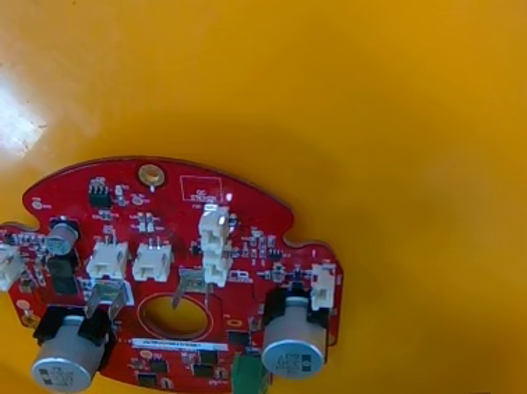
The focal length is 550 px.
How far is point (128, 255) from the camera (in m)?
0.137
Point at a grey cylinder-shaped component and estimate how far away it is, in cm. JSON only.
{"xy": [292, 343], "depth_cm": 13.2}
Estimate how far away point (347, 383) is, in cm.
17.1
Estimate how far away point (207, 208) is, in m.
0.129
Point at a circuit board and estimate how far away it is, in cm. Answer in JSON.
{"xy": [128, 237], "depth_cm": 13.5}
